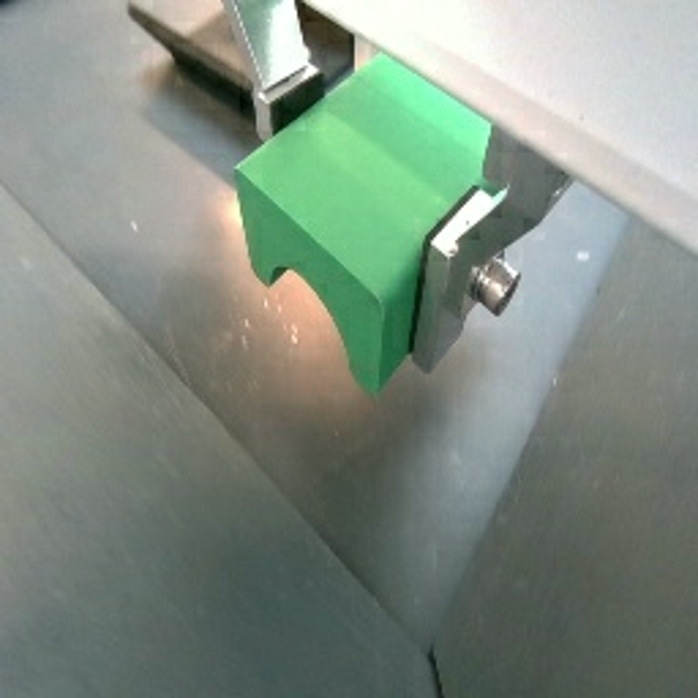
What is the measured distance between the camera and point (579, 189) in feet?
0.850

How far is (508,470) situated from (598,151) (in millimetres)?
135

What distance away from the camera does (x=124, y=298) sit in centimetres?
22.2

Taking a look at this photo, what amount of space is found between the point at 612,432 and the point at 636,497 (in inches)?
1.00

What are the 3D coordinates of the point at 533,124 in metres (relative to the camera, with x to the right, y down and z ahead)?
(0.031, -0.027, 0.067)

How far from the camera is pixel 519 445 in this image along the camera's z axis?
7.23 inches

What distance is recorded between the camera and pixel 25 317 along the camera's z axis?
165mm

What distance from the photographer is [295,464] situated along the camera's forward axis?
180 mm

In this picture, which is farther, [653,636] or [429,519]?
[429,519]

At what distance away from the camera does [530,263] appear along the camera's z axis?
23.1 centimetres

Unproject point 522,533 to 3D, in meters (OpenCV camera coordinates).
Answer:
(0.063, 0.048, 0.147)

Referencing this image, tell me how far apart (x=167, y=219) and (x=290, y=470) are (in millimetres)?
143

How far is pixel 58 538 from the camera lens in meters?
0.105

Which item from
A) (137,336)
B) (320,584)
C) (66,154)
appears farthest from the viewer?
(66,154)

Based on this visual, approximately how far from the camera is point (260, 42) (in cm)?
13.3

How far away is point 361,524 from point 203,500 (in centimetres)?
6.2

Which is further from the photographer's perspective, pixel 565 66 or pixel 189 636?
pixel 189 636

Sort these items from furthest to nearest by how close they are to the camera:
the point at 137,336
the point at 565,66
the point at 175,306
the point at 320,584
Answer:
the point at 175,306, the point at 137,336, the point at 320,584, the point at 565,66

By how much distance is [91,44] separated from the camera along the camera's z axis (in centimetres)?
34.1

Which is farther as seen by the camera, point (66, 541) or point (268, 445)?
point (268, 445)

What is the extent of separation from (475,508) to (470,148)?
0.344 ft

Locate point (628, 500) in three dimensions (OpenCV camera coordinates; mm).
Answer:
(88, 35, 129)

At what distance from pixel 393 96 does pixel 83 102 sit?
0.272 meters
